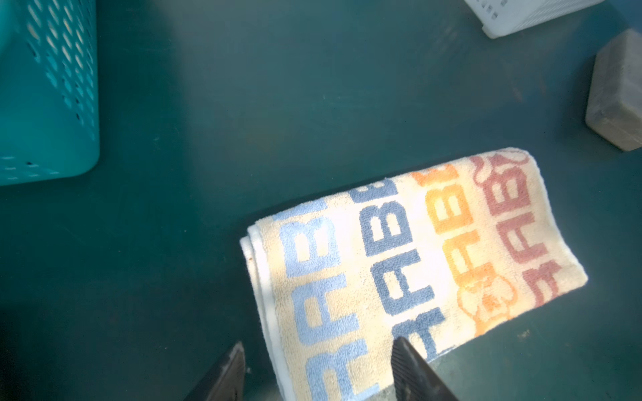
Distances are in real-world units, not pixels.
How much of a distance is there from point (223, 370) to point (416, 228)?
6.03 inches

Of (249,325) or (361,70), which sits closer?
(249,325)

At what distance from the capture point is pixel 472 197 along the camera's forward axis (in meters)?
0.19

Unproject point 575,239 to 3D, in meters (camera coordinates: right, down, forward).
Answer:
(0.265, 0.019, 0.228)

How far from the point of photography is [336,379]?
0.14 metres

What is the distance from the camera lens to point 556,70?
0.30m

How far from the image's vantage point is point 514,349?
18.3 centimetres

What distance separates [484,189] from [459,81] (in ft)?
0.47

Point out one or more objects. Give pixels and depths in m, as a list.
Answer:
- folded lettered towel (400, 264): 0.164 m

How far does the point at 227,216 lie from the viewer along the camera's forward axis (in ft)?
0.56

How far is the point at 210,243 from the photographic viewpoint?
162 mm

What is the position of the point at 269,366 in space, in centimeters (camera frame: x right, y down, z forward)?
(-3.1, 9.0, 14.8)

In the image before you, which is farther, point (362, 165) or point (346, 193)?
point (362, 165)

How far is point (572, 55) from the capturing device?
1.045ft

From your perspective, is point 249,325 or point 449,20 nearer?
point 249,325

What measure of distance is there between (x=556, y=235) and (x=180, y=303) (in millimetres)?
308

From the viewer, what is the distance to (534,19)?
273 mm

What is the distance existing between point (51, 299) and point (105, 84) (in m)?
0.15
